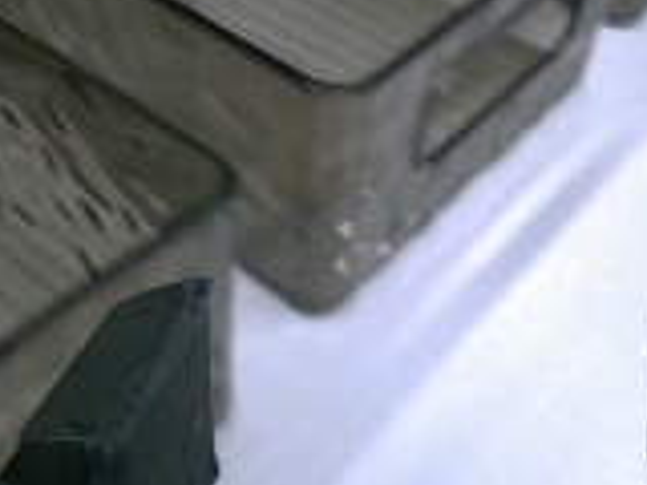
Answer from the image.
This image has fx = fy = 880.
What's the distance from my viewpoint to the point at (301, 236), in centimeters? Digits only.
21.8

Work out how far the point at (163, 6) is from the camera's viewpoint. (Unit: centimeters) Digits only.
20.0

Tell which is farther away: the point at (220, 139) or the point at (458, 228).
point at (458, 228)

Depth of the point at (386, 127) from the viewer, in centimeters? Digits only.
20.1

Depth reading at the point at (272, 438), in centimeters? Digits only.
21.4

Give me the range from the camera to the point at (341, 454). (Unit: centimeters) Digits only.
21.2

